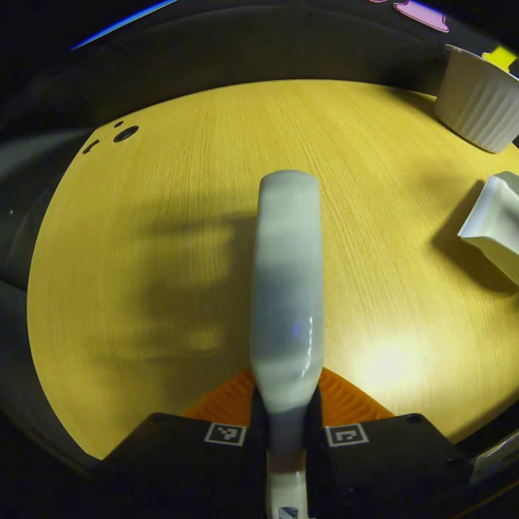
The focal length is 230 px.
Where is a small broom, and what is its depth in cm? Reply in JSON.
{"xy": [287, 288], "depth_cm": 10.8}
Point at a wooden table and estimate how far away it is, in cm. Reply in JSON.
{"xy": [169, 238], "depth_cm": 19.1}
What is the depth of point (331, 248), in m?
0.18
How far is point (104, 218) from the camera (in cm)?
19.7
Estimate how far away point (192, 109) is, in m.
0.28
